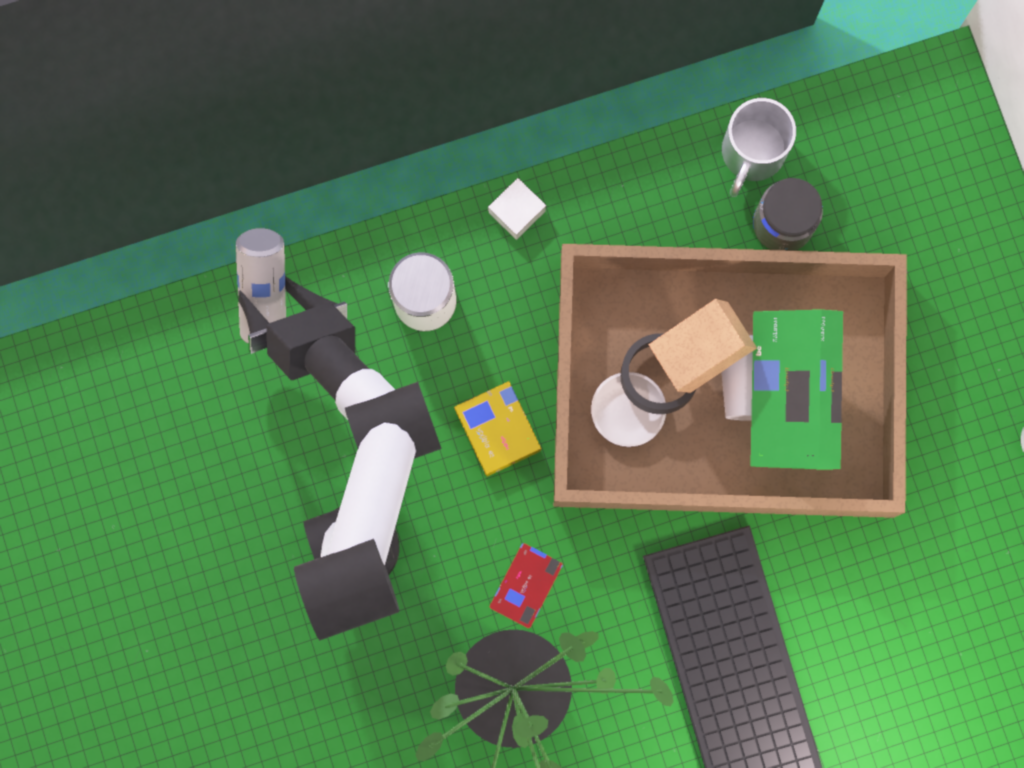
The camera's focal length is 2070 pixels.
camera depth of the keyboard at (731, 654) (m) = 2.40
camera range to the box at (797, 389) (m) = 2.33
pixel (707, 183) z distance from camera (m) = 2.50
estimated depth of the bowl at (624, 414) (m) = 2.45
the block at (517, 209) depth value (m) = 2.46
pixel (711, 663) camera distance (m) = 2.40
